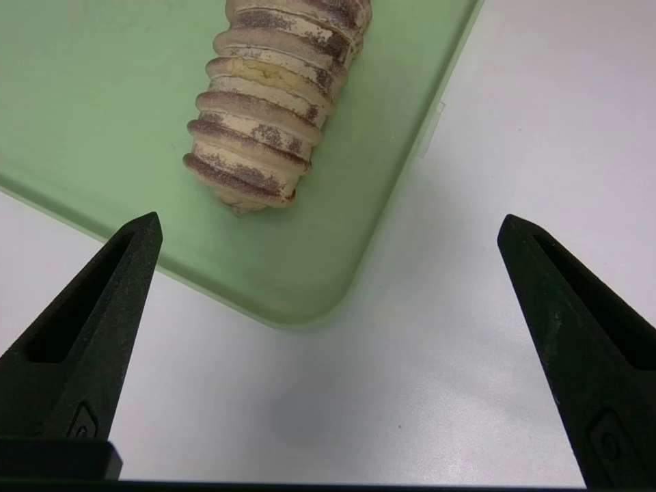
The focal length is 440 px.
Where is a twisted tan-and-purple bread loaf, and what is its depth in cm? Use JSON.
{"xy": [288, 48], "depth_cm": 20.0}
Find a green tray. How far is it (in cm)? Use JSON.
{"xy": [38, 89], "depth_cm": 27.3}
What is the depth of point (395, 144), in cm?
22.8
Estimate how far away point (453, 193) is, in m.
0.22
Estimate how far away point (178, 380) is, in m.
0.24
